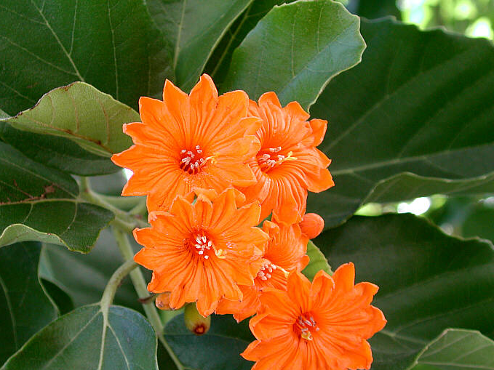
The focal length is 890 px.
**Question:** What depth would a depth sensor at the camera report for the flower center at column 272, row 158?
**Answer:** 27.5 centimetres

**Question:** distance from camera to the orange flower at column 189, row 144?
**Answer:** 27.0 centimetres

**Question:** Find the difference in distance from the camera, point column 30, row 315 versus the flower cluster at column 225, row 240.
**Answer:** 8.1 centimetres

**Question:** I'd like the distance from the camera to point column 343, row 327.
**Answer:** 27.3 centimetres

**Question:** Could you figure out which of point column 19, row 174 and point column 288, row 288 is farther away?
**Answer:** point column 19, row 174

